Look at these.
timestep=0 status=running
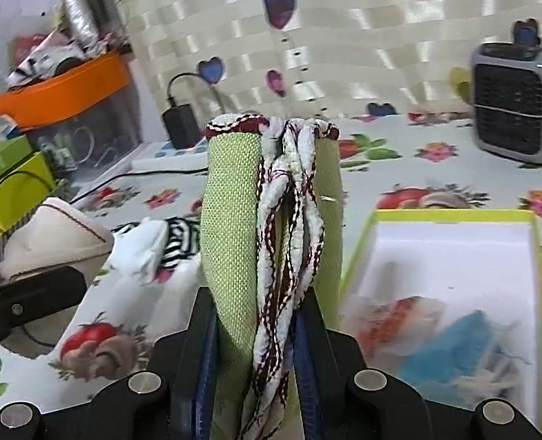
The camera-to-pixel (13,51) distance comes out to 683mm.
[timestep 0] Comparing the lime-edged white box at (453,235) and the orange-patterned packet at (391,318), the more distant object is the lime-edged white box.
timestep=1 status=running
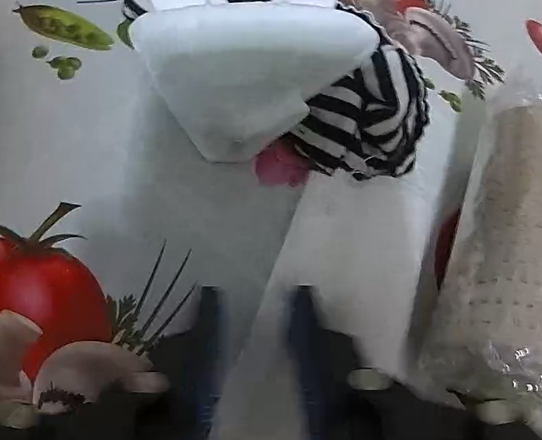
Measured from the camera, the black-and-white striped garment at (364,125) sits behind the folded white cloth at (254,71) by 26mm.
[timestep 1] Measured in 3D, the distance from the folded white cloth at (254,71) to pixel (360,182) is 66mm.
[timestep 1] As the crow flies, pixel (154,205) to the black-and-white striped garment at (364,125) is 79mm.
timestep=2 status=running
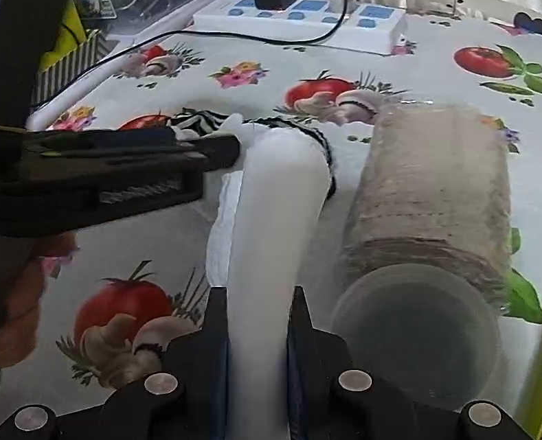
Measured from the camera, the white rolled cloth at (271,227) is 104mm away.
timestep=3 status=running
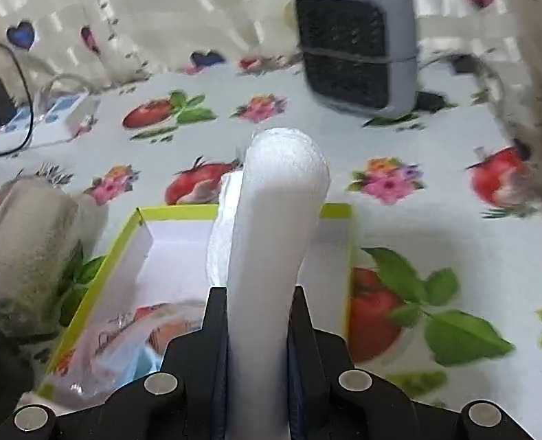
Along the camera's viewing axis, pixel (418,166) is 316mm out.
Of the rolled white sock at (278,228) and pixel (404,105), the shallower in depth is the rolled white sock at (278,228).
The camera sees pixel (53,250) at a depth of 271mm.
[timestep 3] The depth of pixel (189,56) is 530mm.
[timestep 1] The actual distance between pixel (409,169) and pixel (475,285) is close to 65mm.
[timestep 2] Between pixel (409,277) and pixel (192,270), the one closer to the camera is pixel (409,277).
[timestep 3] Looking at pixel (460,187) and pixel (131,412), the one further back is pixel (460,187).
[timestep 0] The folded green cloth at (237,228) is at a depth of 111mm.
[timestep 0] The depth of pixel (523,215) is 319mm.
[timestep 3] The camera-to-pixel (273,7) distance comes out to 455mm.
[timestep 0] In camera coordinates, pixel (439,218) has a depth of 355mm.
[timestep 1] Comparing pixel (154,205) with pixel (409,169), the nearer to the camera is pixel (154,205).
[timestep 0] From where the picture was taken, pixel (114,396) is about 73mm away.
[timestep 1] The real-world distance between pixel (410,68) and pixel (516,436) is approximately 134mm.
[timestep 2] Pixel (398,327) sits 155mm from the camera.
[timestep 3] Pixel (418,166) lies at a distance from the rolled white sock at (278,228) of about 241mm.
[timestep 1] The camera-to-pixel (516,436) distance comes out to 62mm.
